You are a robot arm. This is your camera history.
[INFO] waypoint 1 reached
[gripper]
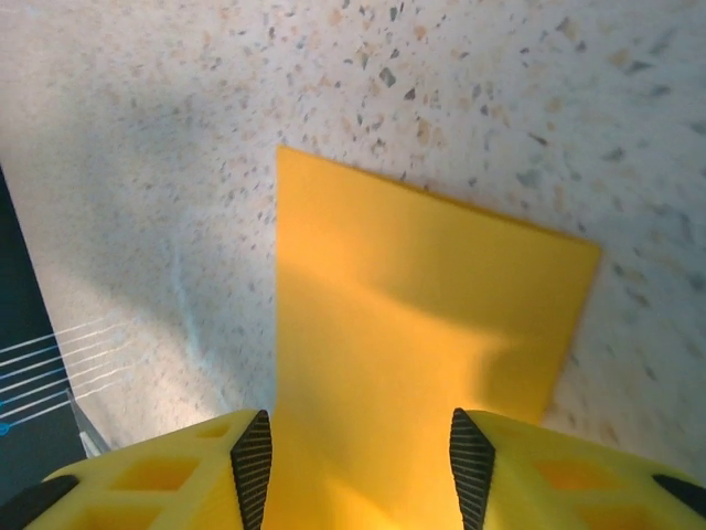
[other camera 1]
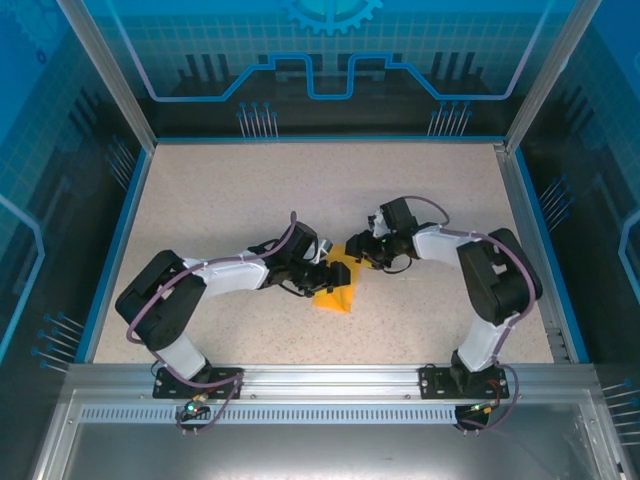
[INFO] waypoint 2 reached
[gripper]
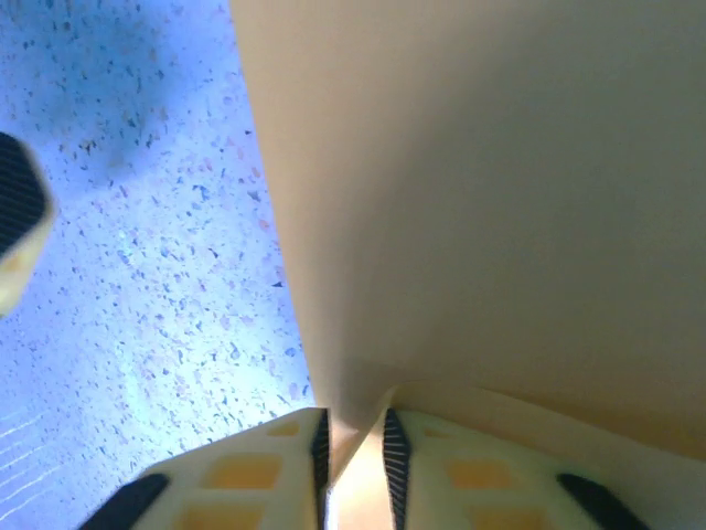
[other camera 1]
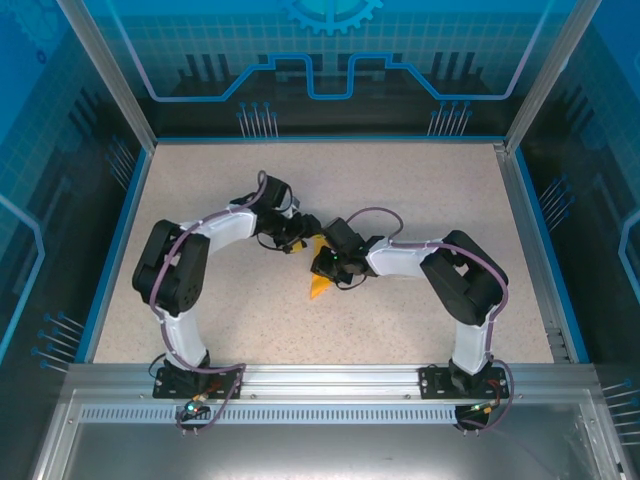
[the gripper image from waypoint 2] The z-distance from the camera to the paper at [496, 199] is 6.7 centimetres.
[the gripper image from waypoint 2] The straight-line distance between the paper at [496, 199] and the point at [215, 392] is 10.0 centimetres.
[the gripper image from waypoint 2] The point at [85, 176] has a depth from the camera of 13.3 centimetres.
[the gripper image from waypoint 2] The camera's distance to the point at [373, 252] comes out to 8.3 centimetres.
